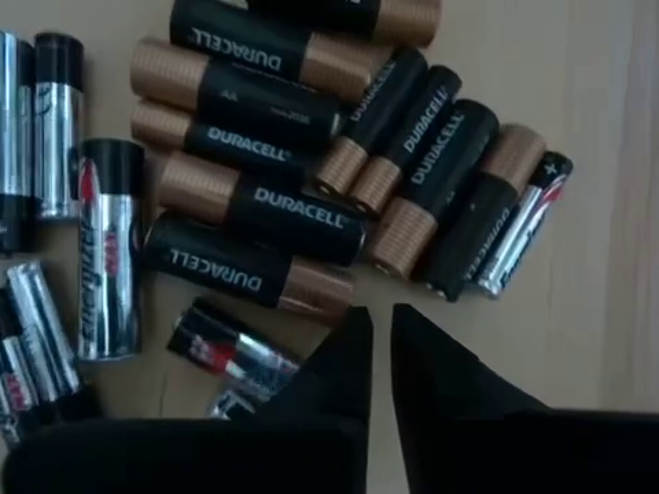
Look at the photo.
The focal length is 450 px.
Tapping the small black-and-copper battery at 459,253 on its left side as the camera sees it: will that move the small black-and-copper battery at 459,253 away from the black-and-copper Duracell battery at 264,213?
yes
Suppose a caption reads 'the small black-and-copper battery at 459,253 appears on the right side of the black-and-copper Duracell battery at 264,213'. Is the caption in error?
no
